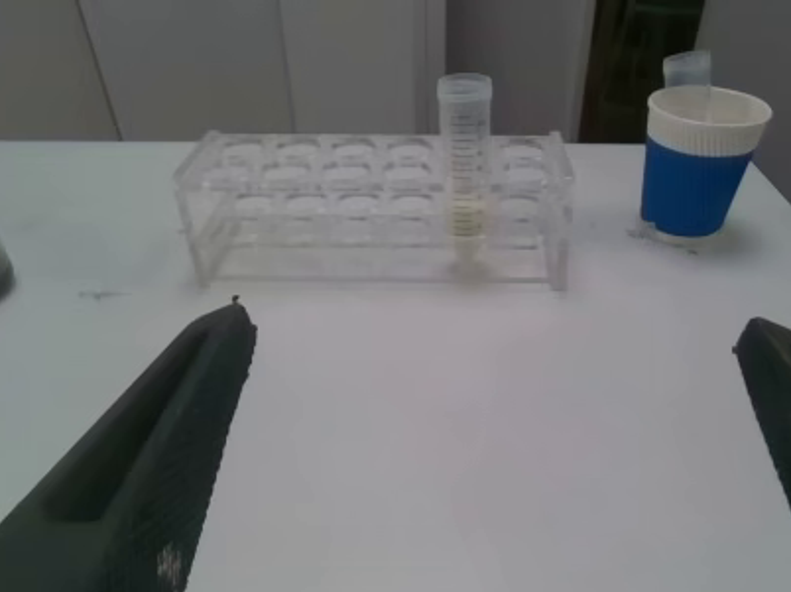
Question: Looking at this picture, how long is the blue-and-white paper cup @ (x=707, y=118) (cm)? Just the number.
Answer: 10.4

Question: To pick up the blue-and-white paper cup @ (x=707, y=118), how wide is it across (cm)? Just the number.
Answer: 6.4

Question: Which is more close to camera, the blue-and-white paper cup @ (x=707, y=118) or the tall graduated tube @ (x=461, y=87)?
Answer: tall graduated tube

